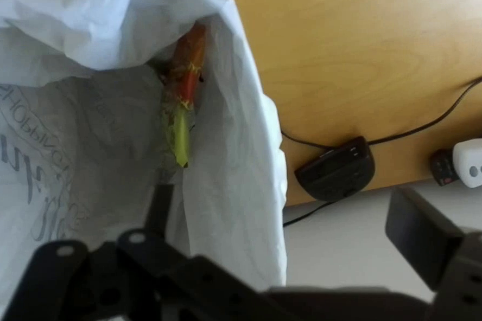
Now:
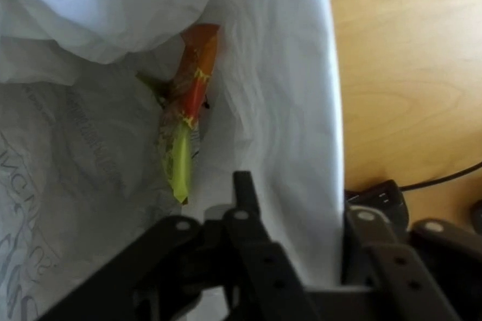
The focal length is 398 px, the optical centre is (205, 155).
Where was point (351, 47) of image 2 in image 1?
[324, 24]
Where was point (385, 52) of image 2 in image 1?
[354, 27]
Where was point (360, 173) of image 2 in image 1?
[334, 131]
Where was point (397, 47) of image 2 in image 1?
[364, 23]
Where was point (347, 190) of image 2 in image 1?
[324, 145]
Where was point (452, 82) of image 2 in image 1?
[413, 50]
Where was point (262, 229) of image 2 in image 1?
on the gripper
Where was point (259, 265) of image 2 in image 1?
on the gripper
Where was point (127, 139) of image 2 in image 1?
[135, 112]
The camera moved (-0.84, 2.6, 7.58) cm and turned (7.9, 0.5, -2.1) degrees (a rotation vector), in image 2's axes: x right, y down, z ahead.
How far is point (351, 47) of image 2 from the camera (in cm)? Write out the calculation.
In image 1: (324, 24)
Lens distortion: small
Without the rotation = (324, 24) rotated by (-7.9, -0.5, 2.1) degrees = (320, 87)
Parallax in y = 87 - 47 = 40 px
Pixels from centre = 87 - 155 = -68 px
Depth = (focal length × move down - pixels from centre × move ahead) / parallax = (398 × 2.6 - (-68) × 7.58) / 40 = (1034.8 - (-515.44)) / 40 = 1550.24 / 40 = 38.8 cm
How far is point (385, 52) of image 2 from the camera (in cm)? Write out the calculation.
In image 1: (354, 27)
Lens distortion: small
Without the rotation = (354, 27) rotated by (-7.9, -0.5, 2.1) degrees = (349, 91)
Parallax in y = 91 - 52 = 39 px
Pixels from centre = 91 - 155 = -64 px
Depth = (focal length × move down - pixels from centre × move ahead) / parallax = (398 × 2.6 - (-64) × 7.58) / 39 = (1034.8 - (-485.12)) / 39 = 1519.92 / 39 = 39.0 cm
